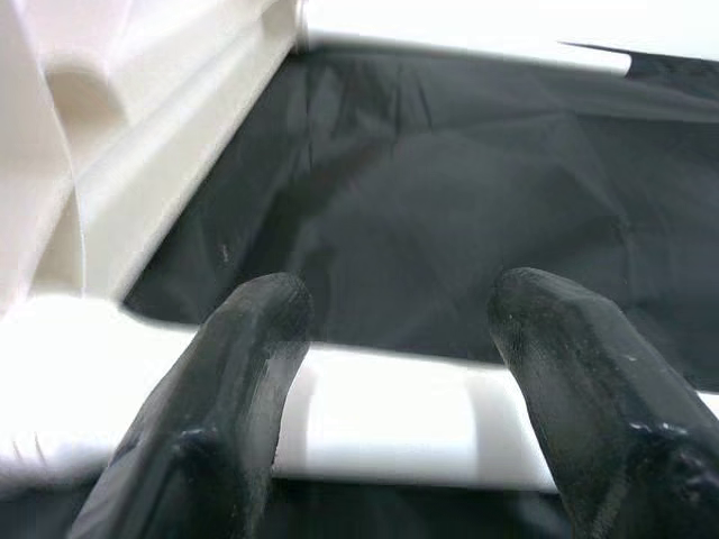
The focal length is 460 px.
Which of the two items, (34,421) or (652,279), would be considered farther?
(652,279)

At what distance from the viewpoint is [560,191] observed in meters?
0.31

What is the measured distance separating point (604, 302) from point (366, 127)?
338 millimetres

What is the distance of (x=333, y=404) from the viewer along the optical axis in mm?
118

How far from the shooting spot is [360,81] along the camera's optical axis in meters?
0.47

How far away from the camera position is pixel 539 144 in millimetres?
372

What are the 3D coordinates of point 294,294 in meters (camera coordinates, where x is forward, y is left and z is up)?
(0.092, 0.014, -0.005)

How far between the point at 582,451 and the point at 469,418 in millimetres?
56

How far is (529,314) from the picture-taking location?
8.4 cm

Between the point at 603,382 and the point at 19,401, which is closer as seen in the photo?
the point at 603,382

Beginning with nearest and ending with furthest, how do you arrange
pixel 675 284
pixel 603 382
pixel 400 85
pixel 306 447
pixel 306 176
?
pixel 603 382 < pixel 306 447 < pixel 675 284 < pixel 306 176 < pixel 400 85

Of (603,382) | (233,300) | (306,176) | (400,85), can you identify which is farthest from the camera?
(400,85)

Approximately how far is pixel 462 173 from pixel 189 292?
205 mm

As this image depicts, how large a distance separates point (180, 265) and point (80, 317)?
0.352 ft

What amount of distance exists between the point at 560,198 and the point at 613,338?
26.3cm

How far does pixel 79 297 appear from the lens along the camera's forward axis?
12.8 centimetres

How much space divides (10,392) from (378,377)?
87mm

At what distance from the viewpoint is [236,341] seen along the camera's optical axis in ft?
0.22

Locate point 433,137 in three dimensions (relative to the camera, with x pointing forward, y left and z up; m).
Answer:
(0.374, -0.057, 0.108)

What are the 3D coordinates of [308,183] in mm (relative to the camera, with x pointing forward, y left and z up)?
(306, 37, 58)

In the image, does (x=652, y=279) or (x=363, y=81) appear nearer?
(x=652, y=279)

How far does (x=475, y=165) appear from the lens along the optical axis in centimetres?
33.7

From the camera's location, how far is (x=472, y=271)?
23.8 centimetres
